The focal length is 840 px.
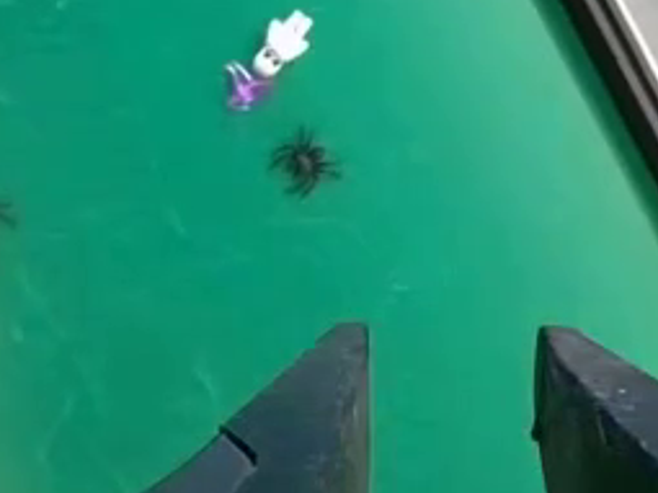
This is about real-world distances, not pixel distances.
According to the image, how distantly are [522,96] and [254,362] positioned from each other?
195 mm

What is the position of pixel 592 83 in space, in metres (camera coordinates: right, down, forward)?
(0.143, -0.088, 0.444)

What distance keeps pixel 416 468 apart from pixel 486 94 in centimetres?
18.8

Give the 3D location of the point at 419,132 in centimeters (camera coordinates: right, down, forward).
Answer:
(4.5, -5.5, 40.7)

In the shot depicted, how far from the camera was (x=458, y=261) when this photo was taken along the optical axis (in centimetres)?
39.9

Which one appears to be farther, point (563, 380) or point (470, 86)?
point (470, 86)

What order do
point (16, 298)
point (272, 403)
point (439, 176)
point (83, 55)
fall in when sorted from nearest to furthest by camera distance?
1. point (272, 403)
2. point (16, 298)
3. point (83, 55)
4. point (439, 176)

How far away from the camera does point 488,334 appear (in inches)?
15.63

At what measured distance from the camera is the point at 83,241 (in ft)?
1.161

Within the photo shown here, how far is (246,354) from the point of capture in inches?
14.30

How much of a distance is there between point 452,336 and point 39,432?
181 mm

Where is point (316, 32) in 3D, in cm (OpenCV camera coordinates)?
(-0.5, -10.3, 40.3)

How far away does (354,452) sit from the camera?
85 mm

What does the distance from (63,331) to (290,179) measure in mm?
116

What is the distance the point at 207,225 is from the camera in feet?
1.213

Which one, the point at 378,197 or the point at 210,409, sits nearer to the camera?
the point at 210,409

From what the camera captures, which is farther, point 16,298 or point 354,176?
point 354,176

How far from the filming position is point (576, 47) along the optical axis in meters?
0.446

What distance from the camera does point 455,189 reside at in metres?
0.407

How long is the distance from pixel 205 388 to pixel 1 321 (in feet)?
0.275

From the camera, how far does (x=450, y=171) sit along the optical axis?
0.408m

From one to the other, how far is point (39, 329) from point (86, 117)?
3.58 inches

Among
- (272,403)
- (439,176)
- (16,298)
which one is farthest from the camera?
(439,176)
